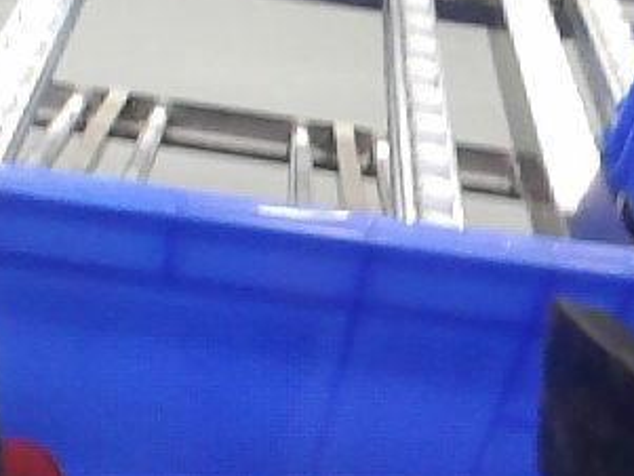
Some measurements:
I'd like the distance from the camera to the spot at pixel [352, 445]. 0.42 m
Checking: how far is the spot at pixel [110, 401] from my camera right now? 0.41 m
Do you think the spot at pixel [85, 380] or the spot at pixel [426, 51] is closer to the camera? the spot at pixel [85, 380]
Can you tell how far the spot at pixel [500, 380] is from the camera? 0.39 m
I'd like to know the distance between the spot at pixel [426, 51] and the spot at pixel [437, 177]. 0.17 m
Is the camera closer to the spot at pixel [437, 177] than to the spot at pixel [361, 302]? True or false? false
